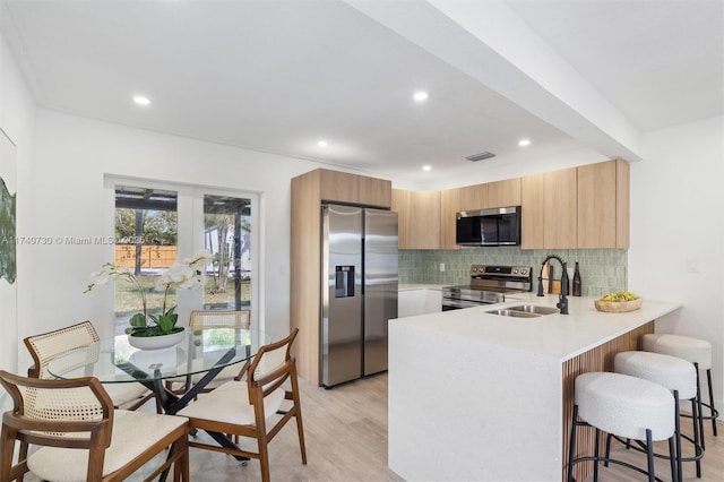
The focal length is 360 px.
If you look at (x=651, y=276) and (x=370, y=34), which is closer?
(x=370, y=34)

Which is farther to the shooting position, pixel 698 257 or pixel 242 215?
pixel 242 215

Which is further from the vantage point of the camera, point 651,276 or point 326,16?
point 651,276

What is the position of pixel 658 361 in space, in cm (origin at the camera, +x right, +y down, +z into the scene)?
(169, 69, 205)

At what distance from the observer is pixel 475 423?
5.79 ft

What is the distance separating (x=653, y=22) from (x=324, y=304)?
9.99 feet

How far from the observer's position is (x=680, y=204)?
304 cm

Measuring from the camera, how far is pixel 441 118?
289 cm

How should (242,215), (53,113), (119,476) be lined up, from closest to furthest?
(119,476)
(53,113)
(242,215)

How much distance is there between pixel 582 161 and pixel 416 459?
11.0ft

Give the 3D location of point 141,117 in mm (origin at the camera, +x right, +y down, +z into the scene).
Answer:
(-1780, -1002, 2912)

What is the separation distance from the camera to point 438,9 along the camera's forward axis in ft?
4.09

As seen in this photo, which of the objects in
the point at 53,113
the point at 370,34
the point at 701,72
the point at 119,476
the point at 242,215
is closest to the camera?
the point at 119,476

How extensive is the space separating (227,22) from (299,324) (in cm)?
289

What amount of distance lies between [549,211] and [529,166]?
0.70 meters

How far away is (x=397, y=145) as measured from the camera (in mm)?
3648

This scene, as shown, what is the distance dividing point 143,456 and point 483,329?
1.72 metres

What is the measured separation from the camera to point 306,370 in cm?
372

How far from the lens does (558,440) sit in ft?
4.88

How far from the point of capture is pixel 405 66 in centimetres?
209

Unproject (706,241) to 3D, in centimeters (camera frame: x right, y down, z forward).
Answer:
(277, 0, 290)

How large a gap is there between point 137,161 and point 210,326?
5.29 feet

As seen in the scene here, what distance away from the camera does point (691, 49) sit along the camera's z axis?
192 cm
